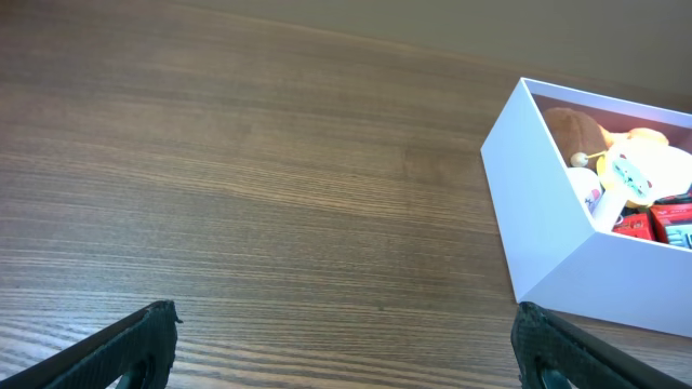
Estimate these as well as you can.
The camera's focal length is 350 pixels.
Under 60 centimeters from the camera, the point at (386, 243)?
Yes

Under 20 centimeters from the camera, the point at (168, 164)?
No

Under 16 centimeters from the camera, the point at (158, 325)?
Yes

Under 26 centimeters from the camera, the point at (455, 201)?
No

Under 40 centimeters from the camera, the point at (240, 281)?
Yes

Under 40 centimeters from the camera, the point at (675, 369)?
Yes

